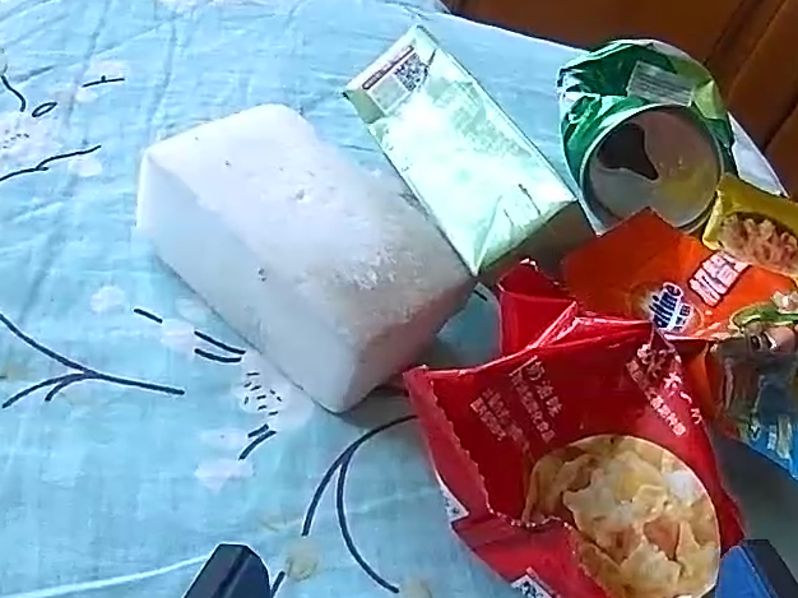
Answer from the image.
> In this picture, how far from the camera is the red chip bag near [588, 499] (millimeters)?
186 mm
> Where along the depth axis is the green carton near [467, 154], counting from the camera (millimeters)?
225 mm
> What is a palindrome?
A palindrome is a word or phrase that reads the same forwards and backwards, such as "level".
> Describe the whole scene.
A light blue cloth with dark branch-like lines covers a surface, and a white block lies on it. Beside the block is a cluster of packaging, including a pale green box, a crumpled green can and several colourful wrappers. Two dark gripper tips show at the bottom edge.
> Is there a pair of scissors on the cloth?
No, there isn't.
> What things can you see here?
There is a white block, a pale green box, a crumpled green can, a red snack bag, an orange wrapper and some other colourful packaging on a patterned blue cloth.
